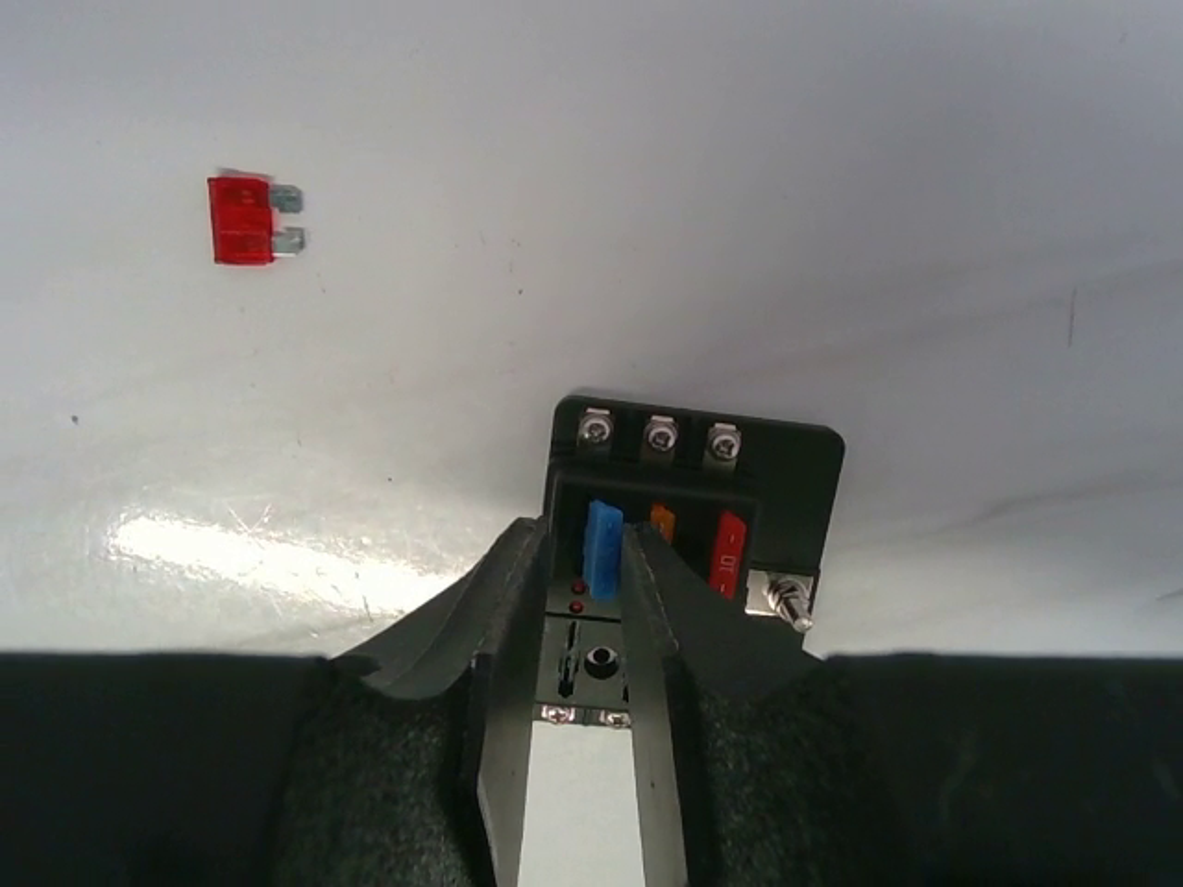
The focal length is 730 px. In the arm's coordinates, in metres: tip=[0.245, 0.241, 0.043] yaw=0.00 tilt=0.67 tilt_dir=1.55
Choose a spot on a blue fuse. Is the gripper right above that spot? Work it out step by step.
Blue fuse: pixel (605, 522)
Going straight down, the gripper lands at: (571, 511)
Offset right in the picture ≈ 0.008 m
Offset up in the picture ≈ -0.001 m
Picture right, in the arm's axes = (cos(yaw), sin(yaw)) = (cos(0.00), sin(0.00)) = (1.000, 0.000)
Picture up, in the arm's axes = (-sin(yaw), cos(yaw)) = (0.000, 1.000)
Move = offset right × picture right + offset up × picture up = 0.008 × (1.000, 0.000) + (-0.001) × (0.000, 1.000) = (0.008, -0.001) m
Target = tip + move = (0.245, 0.241) + (0.008, -0.001) = (0.253, 0.240) m
Length of the move = √(0.008² + (-0.001)²) = 0.008 m
Lined up (within 0.02 m)? 0.008 < 0.02, so yes
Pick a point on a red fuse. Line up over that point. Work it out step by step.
Red fuse: pixel (244, 202)
Going straight down, the gripper lands at: (571, 511)
Offset right in the picture ≈ -0.070 m
Offset up in the picture ≈ 0.069 m
Picture right, in the arm's axes = (cos(yaw), sin(yaw)) = (cos(0.00), sin(0.00)) = (1.000, 0.000)
Picture up, in the arm's axes = (-sin(yaw), cos(yaw)) = (0.000, 1.000)
Move = offset right × picture right + offset up × picture up = -0.070 × (1.000, 0.000) + 0.069 × (0.000, 1.000) = (-0.070, 0.069) m
Target = tip + move = (0.245, 0.241) + (-0.070, 0.069) = (0.175, 0.310) m
Length of the move = √((-0.070)² + 0.069²) = 0.098 m
Lined up before the move (within 0.02 m)? 0.098 ≥ 0.02, so no
